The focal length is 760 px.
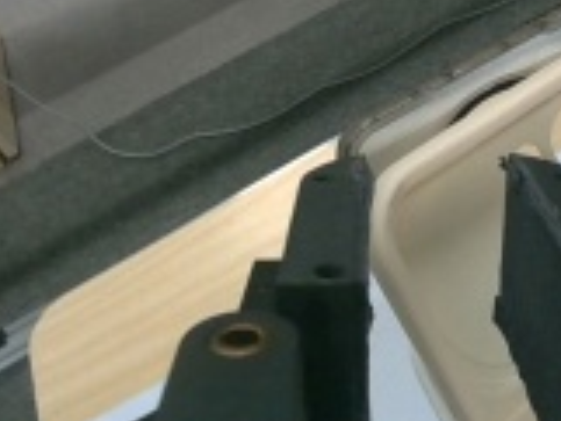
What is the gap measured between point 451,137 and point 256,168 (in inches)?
50.11

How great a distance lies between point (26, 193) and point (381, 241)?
1.59 meters

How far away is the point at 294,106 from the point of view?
58.78 inches

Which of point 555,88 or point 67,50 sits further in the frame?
point 67,50

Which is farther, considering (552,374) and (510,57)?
(510,57)

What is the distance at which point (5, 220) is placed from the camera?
160.8 centimetres

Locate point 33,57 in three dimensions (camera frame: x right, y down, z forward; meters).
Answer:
(-0.620, -0.394, 1.997)

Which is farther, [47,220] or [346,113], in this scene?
[47,220]

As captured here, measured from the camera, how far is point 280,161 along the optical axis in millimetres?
1413

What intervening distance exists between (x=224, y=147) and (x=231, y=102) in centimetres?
12.8

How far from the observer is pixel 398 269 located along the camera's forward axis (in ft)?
0.51

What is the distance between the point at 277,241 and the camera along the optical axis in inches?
15.05

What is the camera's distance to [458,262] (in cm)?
16.3

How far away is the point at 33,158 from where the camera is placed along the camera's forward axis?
1710 millimetres

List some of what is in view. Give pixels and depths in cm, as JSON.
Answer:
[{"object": "beige phone case", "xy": [545, 120], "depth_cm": 15.8}]

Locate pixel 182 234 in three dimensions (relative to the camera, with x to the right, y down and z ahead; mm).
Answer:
(-50, 12, 413)

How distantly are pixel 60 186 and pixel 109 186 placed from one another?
123 mm

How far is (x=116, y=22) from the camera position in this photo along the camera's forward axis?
6.420 ft
